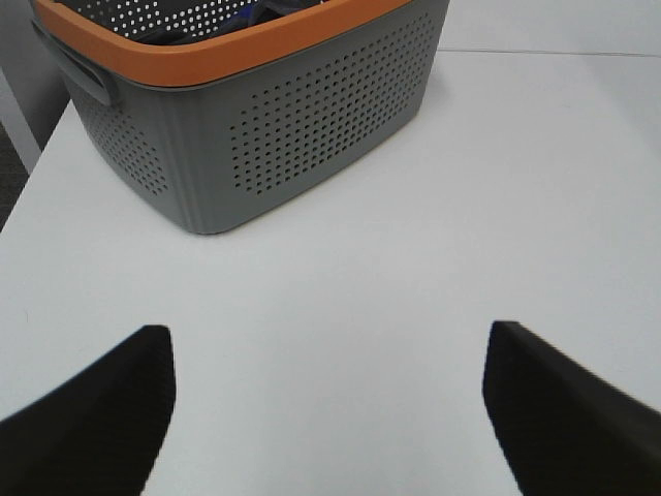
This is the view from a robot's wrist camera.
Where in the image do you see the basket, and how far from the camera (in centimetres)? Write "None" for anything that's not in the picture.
column 311, row 124, 44.3 cm
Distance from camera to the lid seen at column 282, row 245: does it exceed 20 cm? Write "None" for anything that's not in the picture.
None
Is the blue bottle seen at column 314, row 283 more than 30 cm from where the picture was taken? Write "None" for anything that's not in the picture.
None
